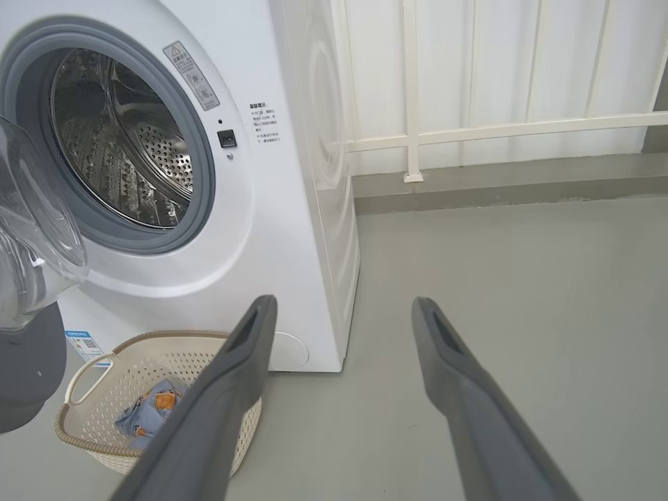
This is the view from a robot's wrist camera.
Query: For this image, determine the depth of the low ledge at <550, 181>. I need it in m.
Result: About 1.053 meters.
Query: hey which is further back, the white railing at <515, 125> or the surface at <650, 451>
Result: The white railing at <515, 125>.
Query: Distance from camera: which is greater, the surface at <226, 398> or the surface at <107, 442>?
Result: The surface at <107, 442>.
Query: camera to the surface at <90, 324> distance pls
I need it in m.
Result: About 0.646 meters.
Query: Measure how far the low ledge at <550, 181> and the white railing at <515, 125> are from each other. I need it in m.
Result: About 0.206 meters.
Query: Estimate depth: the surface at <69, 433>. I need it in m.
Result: About 0.474 meters.
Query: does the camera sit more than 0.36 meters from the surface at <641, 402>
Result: Yes.
